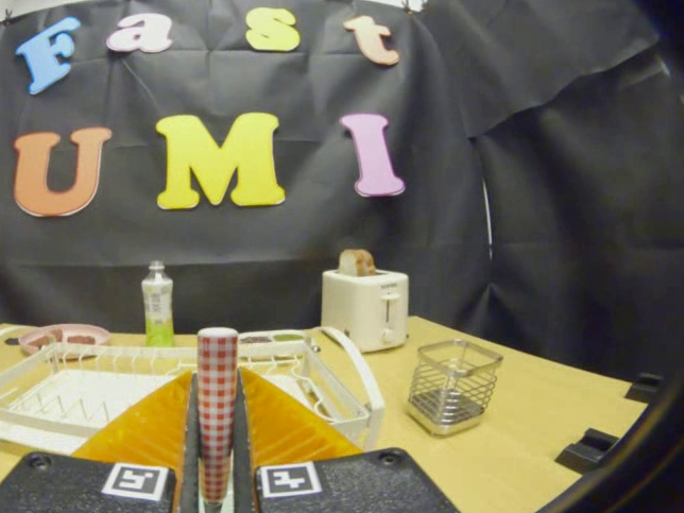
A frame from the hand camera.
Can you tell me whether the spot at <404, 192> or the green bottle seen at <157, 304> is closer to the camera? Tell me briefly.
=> Should be the green bottle seen at <157, 304>.
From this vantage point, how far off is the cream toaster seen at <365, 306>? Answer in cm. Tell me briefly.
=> It's roughly 62.6 centimetres from the lens.
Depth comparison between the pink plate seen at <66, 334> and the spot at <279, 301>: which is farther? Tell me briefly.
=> The more distant is the spot at <279, 301>.
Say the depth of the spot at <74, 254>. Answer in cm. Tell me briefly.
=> Close to 66.6 centimetres.
